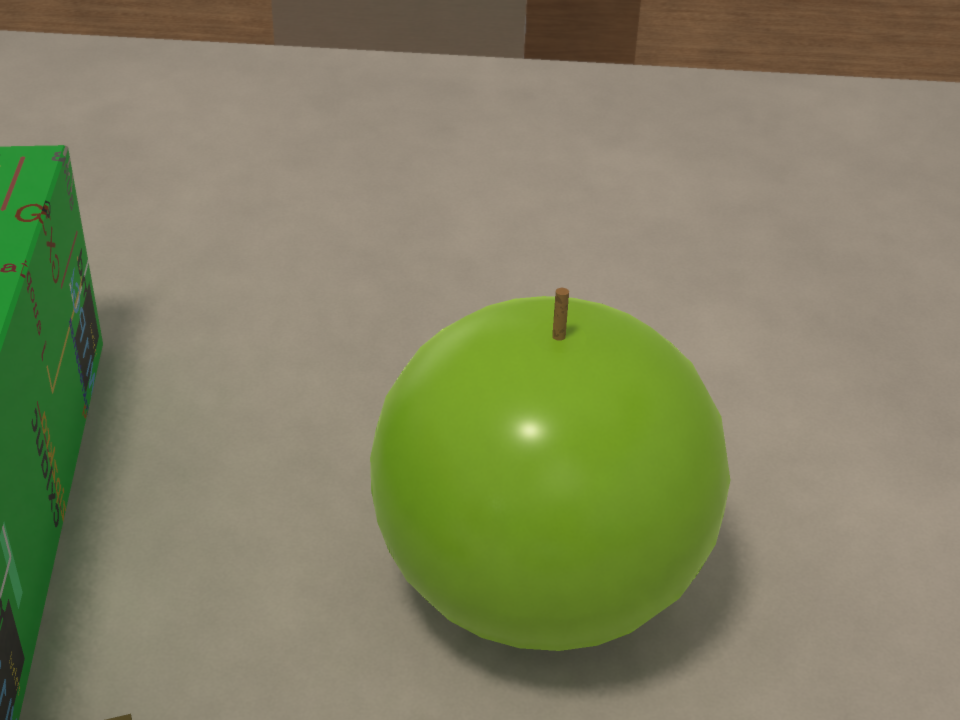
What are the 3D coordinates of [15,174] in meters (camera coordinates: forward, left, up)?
(0.301, 0.107, 0.043)

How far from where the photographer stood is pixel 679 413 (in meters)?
0.240

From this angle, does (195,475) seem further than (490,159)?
No

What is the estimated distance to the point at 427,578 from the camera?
9.63 inches

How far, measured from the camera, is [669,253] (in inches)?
15.61

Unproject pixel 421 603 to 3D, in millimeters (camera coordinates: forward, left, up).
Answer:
(279, 13, -52)

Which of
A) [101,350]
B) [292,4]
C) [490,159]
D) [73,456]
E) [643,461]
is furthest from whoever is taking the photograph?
[292,4]

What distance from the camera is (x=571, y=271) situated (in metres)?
0.387

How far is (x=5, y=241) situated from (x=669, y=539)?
6.02 inches

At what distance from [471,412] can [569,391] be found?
0.018 m

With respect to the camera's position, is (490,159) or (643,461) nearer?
(643,461)

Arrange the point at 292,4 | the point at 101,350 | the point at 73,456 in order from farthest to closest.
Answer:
1. the point at 292,4
2. the point at 101,350
3. the point at 73,456

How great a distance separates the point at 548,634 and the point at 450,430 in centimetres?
4.3

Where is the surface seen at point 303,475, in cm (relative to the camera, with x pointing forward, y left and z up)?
(31.1, 4.2, -2.8)

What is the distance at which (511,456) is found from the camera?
23.1 cm

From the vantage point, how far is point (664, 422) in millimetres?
237

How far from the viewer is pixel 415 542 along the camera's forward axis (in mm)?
243

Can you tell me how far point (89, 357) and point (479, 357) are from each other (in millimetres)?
133

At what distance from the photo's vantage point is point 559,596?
23.5 cm

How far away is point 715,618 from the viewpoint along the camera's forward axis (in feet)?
0.911

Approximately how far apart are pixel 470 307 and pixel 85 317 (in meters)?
0.105

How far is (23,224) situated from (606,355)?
5.23 inches
